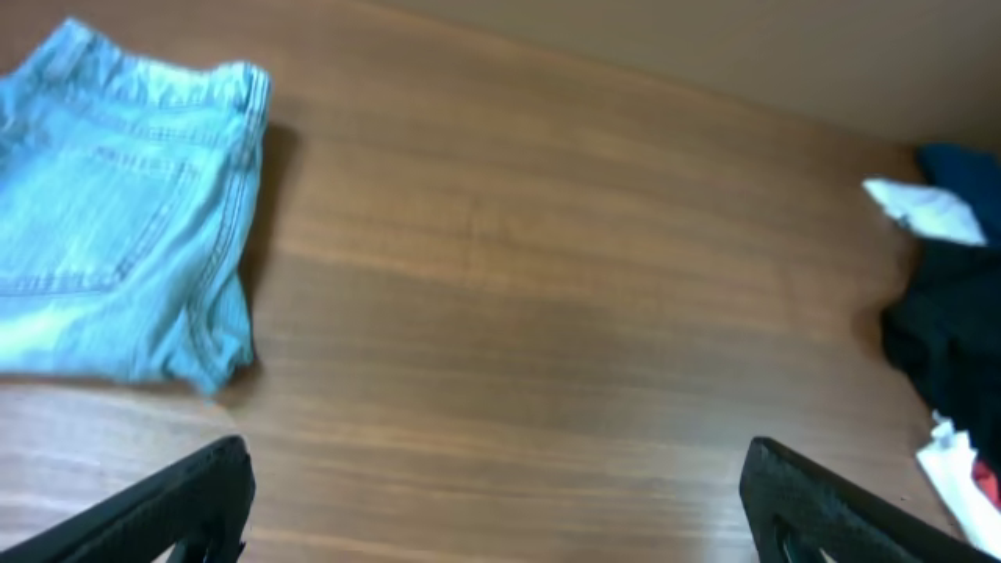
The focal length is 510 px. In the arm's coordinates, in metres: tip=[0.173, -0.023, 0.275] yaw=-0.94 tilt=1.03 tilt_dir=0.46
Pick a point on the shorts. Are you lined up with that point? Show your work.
Shorts: at (133, 132)
Going straight down, the gripper lands at: (380, 552)
Error right in the image ~ -0.233 m
Error up in the image ~ 0.285 m
Image right, in the arm's axes = (cos(yaw), sin(yaw)) = (cos(-0.94), sin(-0.94)) = (0.590, -0.808)
Image up, in the arm's axes = (-sin(yaw), cos(yaw)) = (0.808, 0.590)
Move = error right * image right + error up * image up = -0.233 * (0.590, -0.808) + 0.285 * (0.808, 0.590) = (0.093, 0.356) m
New position = tip + move = (0.173, -0.023) + (0.093, 0.356) = (0.266, 0.333) m
Distance to move = sqrt(0.093**2 + 0.356**2) = 0.368 m
Lined up (within 0.02 m)? 0.368 >= 0.02, so no
